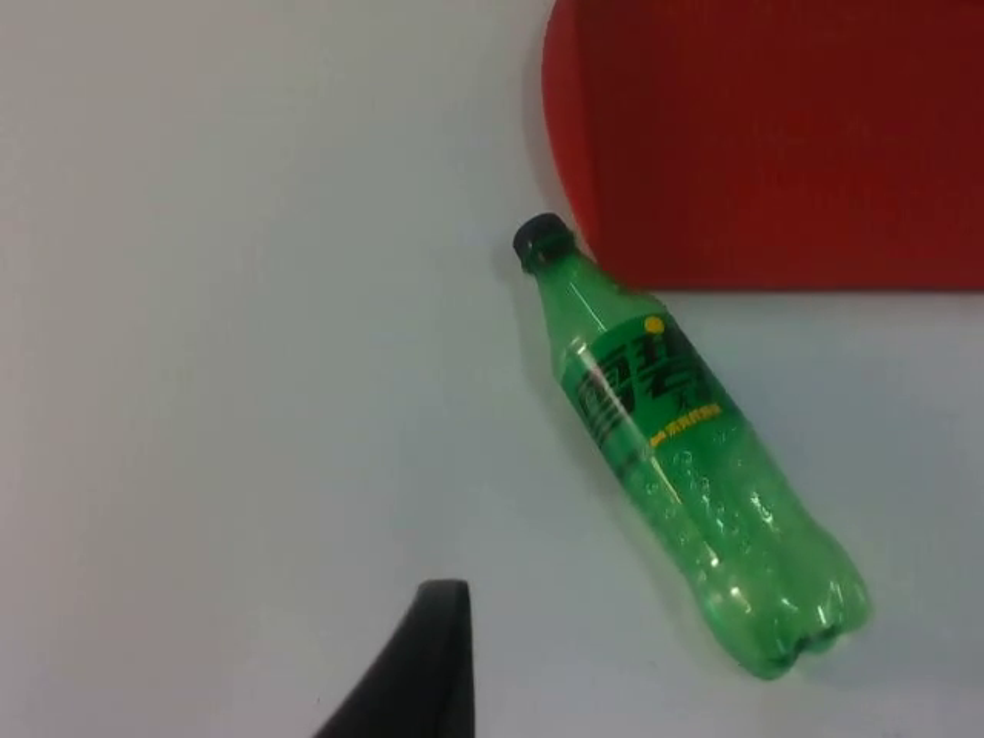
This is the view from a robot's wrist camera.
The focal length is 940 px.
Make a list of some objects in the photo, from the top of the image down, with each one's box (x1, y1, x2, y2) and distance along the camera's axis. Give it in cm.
1. red plate: [543, 0, 984, 289]; 54.8 cm
2. green plastic bottle: [515, 214, 870, 678]; 37.8 cm

